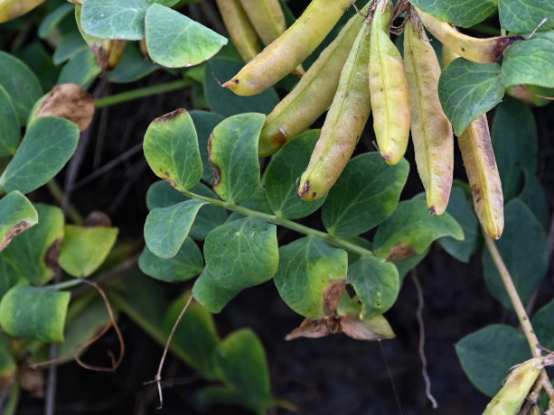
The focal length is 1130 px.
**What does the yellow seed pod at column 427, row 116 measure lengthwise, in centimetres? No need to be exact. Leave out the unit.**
5

